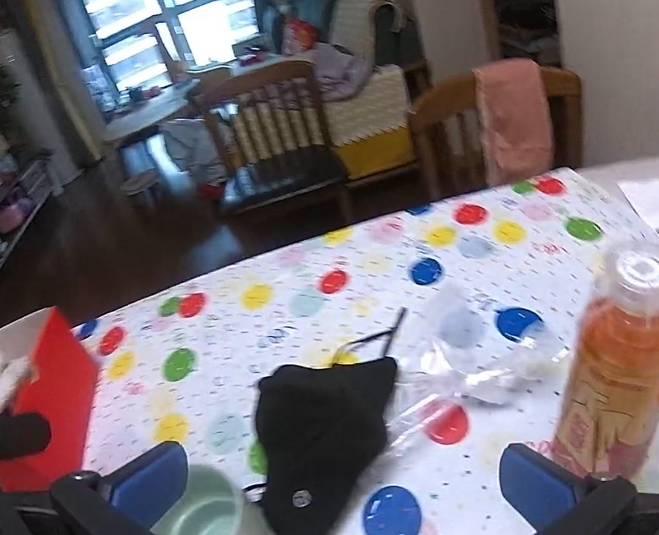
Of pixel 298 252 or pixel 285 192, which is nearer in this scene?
pixel 298 252

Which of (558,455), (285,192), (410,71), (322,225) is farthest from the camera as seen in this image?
(322,225)

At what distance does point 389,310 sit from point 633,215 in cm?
32.6

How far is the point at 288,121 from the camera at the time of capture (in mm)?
1783

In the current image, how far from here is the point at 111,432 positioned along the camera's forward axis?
45.6cm

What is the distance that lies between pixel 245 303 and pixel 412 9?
5.691ft

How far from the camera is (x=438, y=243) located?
558 millimetres

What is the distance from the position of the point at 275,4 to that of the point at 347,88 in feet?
9.599

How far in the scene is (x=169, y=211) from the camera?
2819mm

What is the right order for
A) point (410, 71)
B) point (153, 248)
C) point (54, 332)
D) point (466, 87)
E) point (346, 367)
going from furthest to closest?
1. point (153, 248)
2. point (410, 71)
3. point (466, 87)
4. point (54, 332)
5. point (346, 367)

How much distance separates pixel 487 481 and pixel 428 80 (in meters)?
1.909

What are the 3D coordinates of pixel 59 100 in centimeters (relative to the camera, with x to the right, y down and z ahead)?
(-257.9, -170.0, 397.3)

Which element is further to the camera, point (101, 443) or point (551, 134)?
point (551, 134)

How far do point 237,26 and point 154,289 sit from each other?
134.53 inches

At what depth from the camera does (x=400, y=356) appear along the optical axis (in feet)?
1.429

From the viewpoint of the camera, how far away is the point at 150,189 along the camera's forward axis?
3184 millimetres

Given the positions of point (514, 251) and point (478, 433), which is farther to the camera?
point (514, 251)

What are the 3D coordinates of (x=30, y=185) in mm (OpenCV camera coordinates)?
(-2527, -784, 3530)

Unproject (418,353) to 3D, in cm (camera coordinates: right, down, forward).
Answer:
(8.1, 7.8, 43.1)

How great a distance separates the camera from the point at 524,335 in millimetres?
411

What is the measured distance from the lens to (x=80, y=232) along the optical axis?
3.068m

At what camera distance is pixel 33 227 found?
141.37 inches

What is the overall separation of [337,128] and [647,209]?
1.459 m
